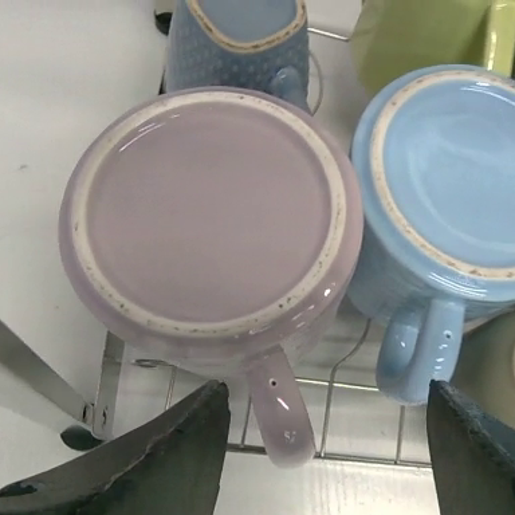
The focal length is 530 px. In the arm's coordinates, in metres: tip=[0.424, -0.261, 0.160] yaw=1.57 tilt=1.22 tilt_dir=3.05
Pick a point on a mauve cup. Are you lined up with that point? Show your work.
Mauve cup: pixel (212, 215)
Going straight down, the gripper lands at: (310, 407)
Error right in the image ≈ -0.037 m
Error up in the image ≈ 0.058 m
Image right, in the arm's axes = (cos(yaw), sin(yaw)) = (cos(1.57), sin(1.57)) = (0.001, 1.000)
Image up, in the arm's axes = (-sin(yaw), cos(yaw)) = (-1.000, 0.001)
Move = error right · image right + error up · image up = -0.037 · (0.001, 1.000) + 0.058 · (-1.000, 0.001) = (-0.058, -0.037) m
Goal = tip + move = (0.424, -0.261) + (-0.058, -0.037) = (0.366, -0.298) m
Distance to move = √((-0.058)² + (-0.037)²) = 0.069 m
Lined up (within 0.02 m)? 0.069 ≥ 0.02, so no
